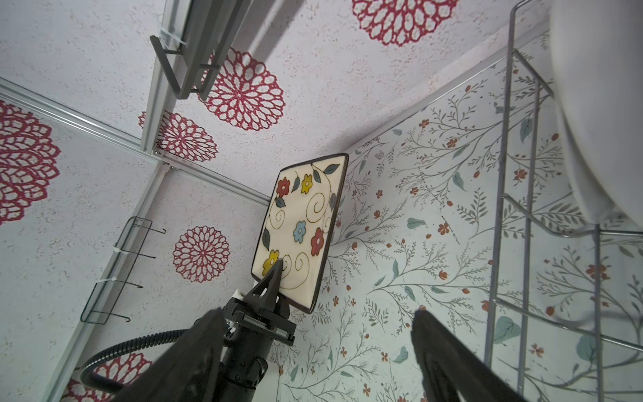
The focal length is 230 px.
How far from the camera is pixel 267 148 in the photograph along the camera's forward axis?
0.666 metres

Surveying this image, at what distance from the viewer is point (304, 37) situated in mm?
400

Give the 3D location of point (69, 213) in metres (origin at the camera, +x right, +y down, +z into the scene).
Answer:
(-0.629, 0.041, 0.564)

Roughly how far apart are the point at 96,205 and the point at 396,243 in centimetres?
76.1

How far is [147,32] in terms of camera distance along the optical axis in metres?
0.413

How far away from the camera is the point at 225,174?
0.805 meters

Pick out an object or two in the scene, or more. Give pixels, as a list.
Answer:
- white plate [591, 104]

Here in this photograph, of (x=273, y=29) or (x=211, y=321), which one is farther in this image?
(x=273, y=29)

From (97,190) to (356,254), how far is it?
0.708 meters

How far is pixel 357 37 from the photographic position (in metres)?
0.393

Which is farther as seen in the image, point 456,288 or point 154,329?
point 154,329

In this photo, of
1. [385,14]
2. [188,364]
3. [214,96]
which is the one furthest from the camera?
[214,96]

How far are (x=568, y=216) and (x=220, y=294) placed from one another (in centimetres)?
82.2

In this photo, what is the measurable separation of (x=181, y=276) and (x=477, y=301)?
0.743 meters

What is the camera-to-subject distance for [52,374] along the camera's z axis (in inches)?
18.75

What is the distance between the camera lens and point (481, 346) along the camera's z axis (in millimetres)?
249

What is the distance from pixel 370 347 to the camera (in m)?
0.348

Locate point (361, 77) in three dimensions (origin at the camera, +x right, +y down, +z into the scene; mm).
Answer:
(86, -224, 455)
